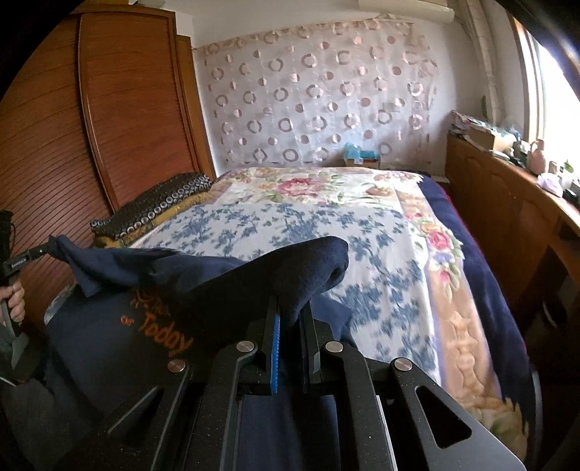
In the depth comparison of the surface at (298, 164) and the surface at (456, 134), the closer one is the surface at (456, 134).
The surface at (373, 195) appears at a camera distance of 3.5 ft.
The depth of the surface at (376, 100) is 5.0 ft.
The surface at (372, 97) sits 5.0 ft from the camera.
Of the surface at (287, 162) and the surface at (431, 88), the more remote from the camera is the surface at (287, 162).
